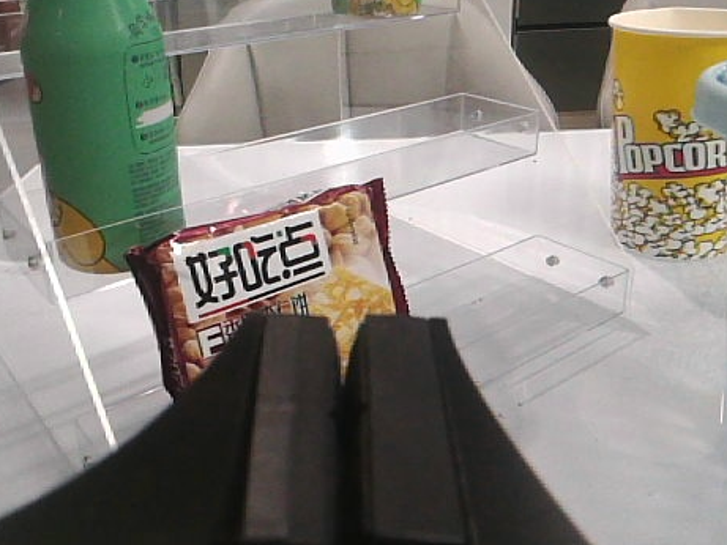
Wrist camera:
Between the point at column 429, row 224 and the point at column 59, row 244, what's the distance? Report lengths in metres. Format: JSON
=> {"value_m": 0.382}
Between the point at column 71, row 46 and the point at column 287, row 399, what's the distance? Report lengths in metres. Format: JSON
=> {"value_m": 0.291}
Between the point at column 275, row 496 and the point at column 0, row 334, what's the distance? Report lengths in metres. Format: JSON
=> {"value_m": 0.521}
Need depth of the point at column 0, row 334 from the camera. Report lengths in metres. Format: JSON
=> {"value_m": 0.538}
